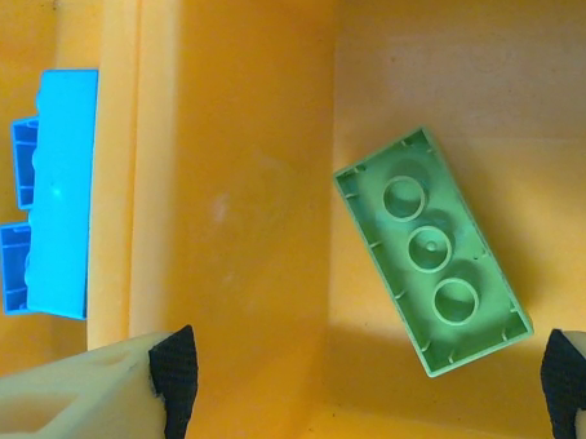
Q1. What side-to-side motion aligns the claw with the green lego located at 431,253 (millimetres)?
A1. Right by 17 mm

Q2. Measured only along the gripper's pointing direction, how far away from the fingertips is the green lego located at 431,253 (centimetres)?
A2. 4.2 cm

